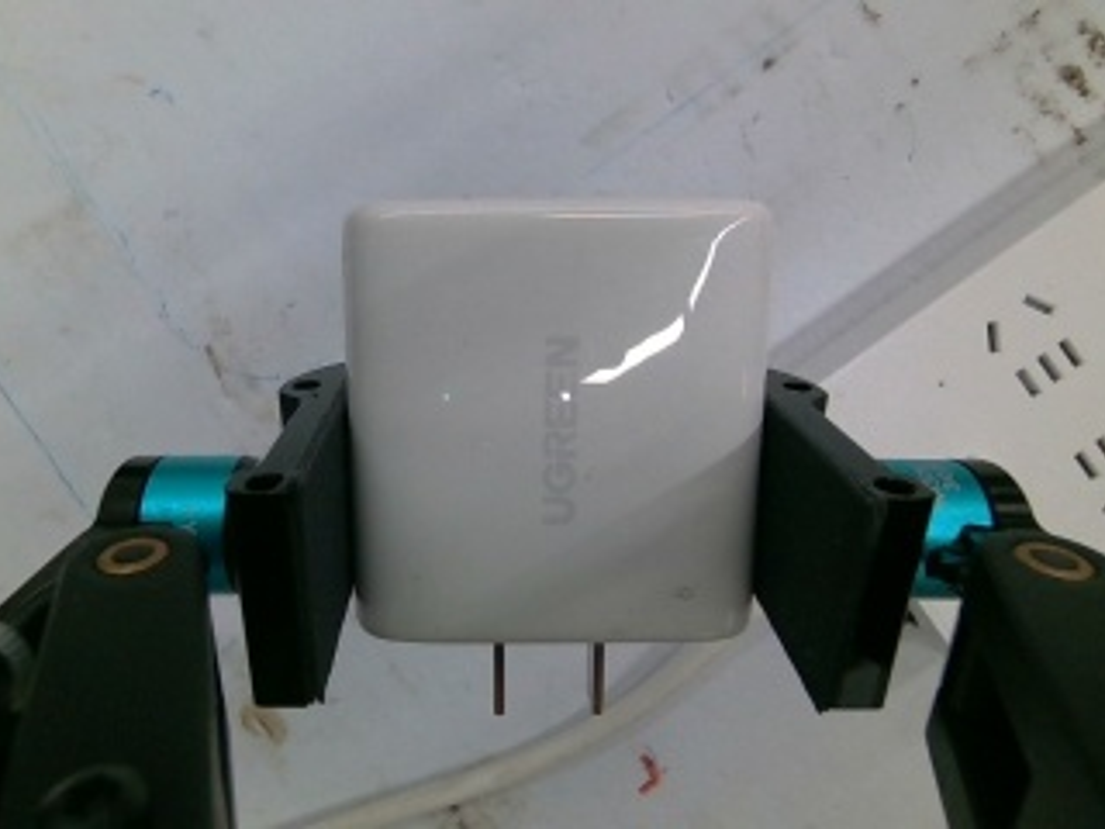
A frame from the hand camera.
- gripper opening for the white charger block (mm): 50
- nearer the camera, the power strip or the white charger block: white charger block
